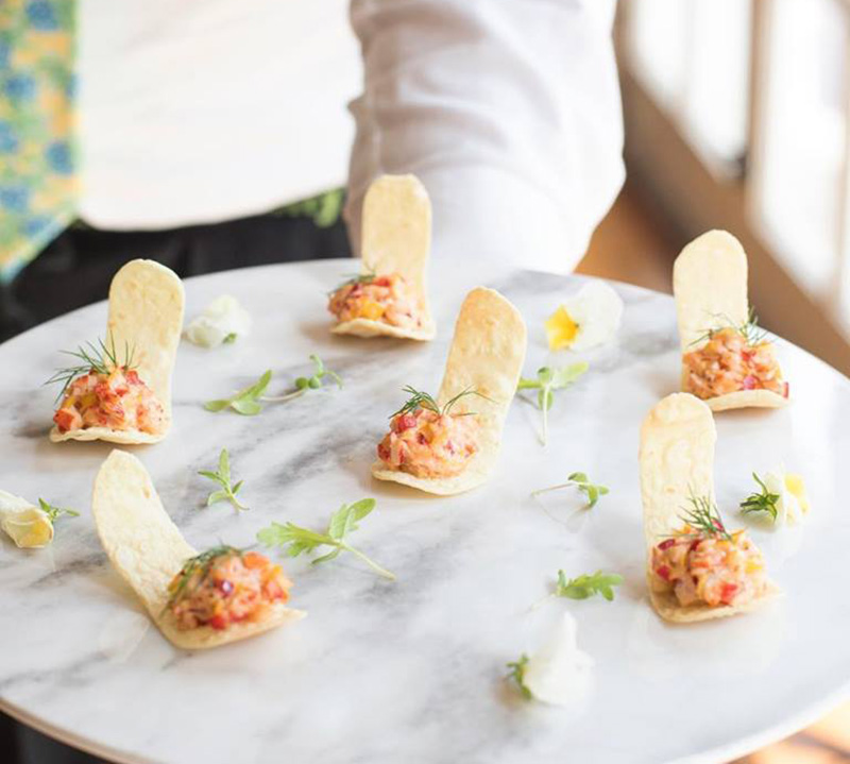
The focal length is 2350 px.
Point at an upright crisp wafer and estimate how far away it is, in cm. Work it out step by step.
Location: (155, 552)
Edge pixels: (98, 473), (227, 641)
Apparent size = √((227 − 98)² + (641 − 473)²) = 212 px
Real size ≈ 6.9 cm
Depth = focal length × real size ÷ apparent size = 2350 × 6.9 ÷ 212 = 76.5 cm
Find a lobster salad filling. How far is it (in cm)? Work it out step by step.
Location: (225, 589)
Edge pixels: (168, 600), (286, 577)
Apparent size = √((286 − 168)² + (600 − 577)²) = 120 px
Real size ≈ 3.8 cm
Depth = focal length × real size ÷ apparent size = 2350 × 3.8 ÷ 120 = 74.4 cm
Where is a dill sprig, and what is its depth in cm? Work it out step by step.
Location: (432, 404)
Edge pixels: (390, 414), (491, 399)
Apparent size = √((491 − 390)² + (414 − 399)²) = 102 px
Real size ≈ 3.6 cm
Depth = focal length × real size ÷ apparent size = 2350 × 3.6 ÷ 102 = 82.9 cm
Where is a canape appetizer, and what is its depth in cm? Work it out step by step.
Location: (693, 521)
Edge pixels: (663, 400), (714, 616)
Apparent size = √((714 − 663)² + (616 − 400)²) = 222 px
Real size ≈ 7.2 cm
Depth = focal length × real size ÷ apparent size = 2350 × 7.2 ÷ 222 = 76.2 cm
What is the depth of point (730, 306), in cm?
89.3
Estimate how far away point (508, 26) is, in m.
1.076
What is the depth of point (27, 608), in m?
0.747
